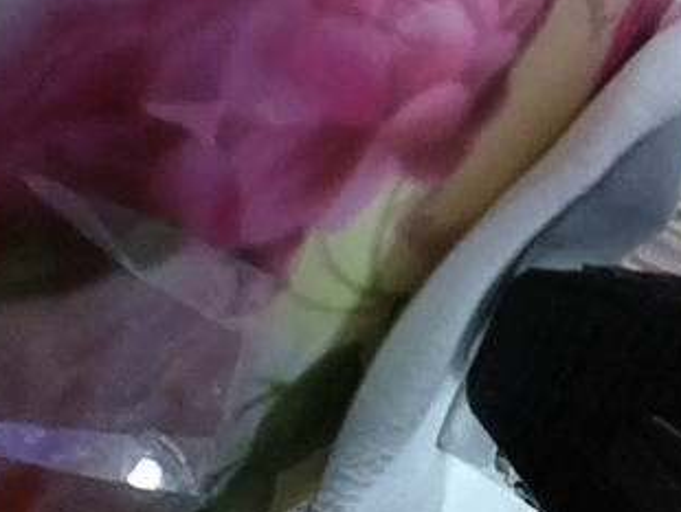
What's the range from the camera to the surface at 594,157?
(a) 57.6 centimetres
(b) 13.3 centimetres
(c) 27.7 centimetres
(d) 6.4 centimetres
d
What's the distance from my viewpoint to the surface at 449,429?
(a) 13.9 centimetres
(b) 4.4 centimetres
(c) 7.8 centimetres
c
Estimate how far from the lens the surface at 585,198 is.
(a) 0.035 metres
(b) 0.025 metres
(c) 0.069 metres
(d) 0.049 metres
c
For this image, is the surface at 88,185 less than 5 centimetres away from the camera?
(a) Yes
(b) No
a
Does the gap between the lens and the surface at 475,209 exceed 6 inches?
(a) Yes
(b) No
b
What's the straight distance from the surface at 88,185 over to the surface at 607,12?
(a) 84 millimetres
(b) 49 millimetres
b
